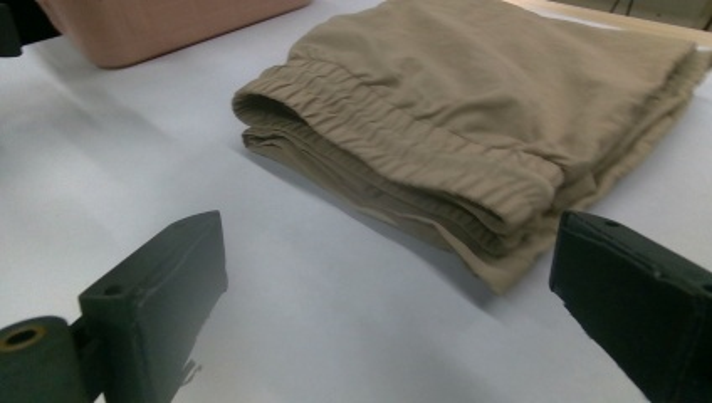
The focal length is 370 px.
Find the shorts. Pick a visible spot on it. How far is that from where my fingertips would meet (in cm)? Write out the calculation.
Where the fingertips would meet: at (384, 229), depth: about 11.2 cm
Shorts: at (494, 118), depth: about 19.3 cm
Ahead = object depth - fingertip depth = 19.3 - 11.2 = 8.1 cm
Right of the fingertips: about 6.5 cm
Down from the fingertips: about -5.3 cm
Distance = sqrt(ahead^2 + right^2 + down^2) = sqrt(8.1^2 + 6.5^2 + (-5.3)^2) = 11.7 cm
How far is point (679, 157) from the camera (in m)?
0.211
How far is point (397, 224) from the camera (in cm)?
17.8
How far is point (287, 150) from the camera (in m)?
0.215
